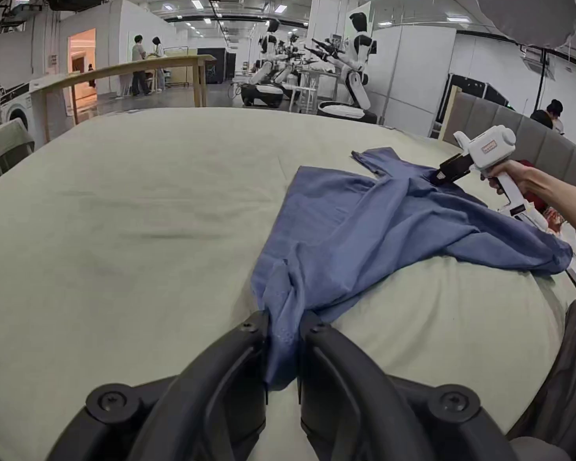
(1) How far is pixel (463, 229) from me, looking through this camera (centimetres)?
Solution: 26.7
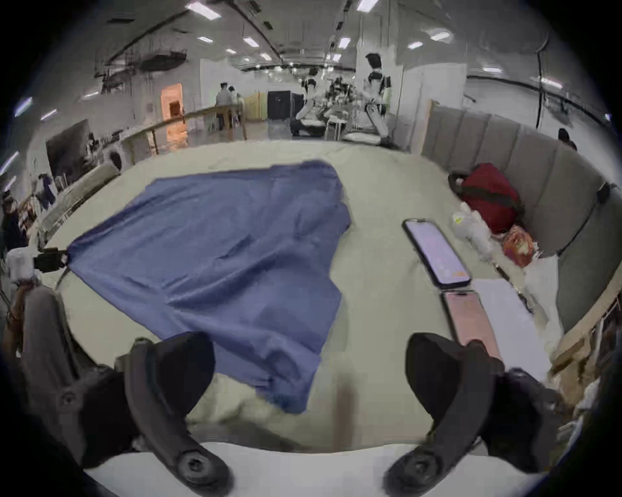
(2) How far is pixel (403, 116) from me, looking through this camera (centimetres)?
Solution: 262.1
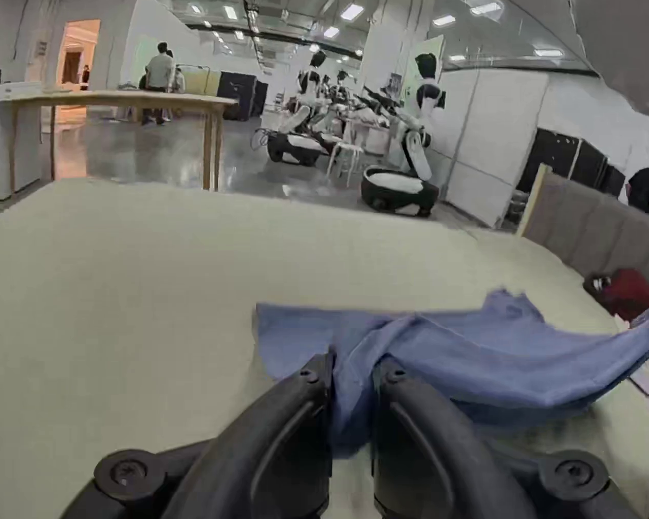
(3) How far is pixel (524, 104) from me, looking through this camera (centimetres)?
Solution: 215.8
